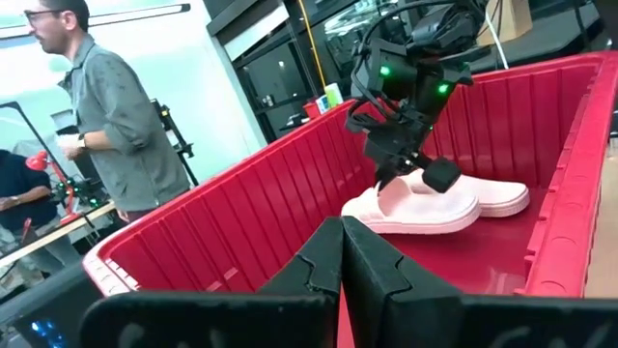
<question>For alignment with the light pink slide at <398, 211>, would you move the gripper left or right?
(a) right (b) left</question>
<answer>(a)</answer>
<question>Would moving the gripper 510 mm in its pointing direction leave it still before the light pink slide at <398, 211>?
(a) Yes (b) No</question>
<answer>(b)</answer>
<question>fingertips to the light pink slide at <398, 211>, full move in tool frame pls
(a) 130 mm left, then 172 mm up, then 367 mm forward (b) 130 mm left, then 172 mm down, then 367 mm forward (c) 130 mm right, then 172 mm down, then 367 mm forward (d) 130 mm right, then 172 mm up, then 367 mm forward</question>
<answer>(c)</answer>
